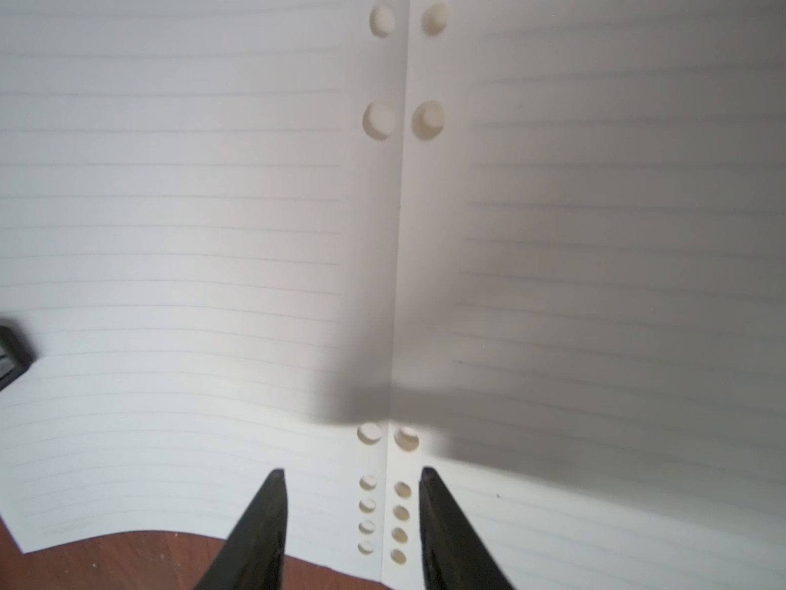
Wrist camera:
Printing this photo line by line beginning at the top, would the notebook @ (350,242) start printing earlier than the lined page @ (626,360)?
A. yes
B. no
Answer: A.
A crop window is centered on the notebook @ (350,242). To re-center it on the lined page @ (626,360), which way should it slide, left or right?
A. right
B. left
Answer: A.
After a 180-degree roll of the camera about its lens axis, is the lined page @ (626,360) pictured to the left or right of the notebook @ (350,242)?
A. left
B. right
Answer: A.
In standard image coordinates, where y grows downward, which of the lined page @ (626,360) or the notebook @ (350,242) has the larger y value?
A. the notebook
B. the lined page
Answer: B.
